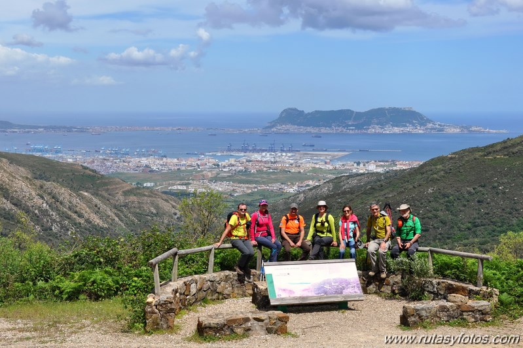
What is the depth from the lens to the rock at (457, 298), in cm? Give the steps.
Edge pixels: (446, 297), (468, 300)
Physical size across the line of sight: about 37.1 cm
Size in pixels = sqrt((468 - 446)^2 + (300 - 297)^2) = 22 px
Focal length: about 610 px
Distance from the camera = focal length * physical size / size in pixels = 610 * 37.1 / 22 = 1028.7 cm
